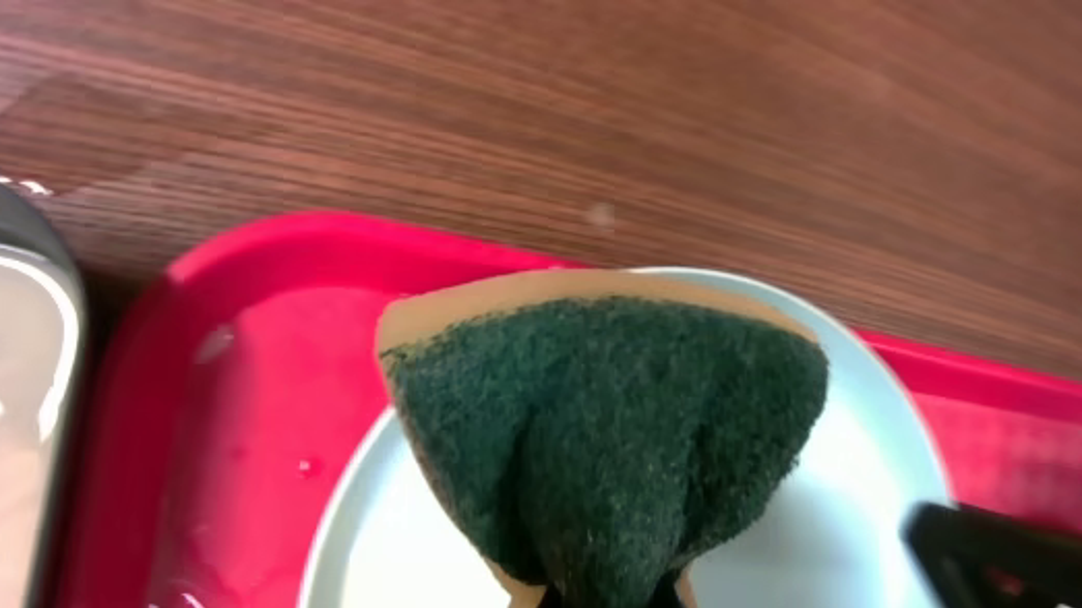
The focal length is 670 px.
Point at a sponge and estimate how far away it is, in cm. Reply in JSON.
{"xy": [607, 393], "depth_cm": 7.7}
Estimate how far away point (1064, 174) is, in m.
0.292
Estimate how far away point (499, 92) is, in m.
0.189
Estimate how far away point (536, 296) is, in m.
0.079
